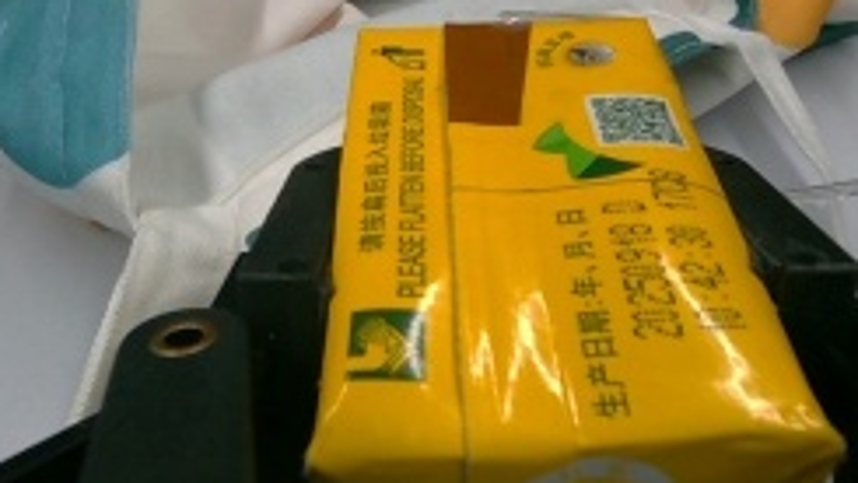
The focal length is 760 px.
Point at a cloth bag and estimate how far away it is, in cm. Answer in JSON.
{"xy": [127, 43], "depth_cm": 19.4}
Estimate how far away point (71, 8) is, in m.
0.208
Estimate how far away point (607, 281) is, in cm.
6.7
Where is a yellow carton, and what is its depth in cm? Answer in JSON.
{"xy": [572, 421], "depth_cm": 5.8}
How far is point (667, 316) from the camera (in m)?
0.065
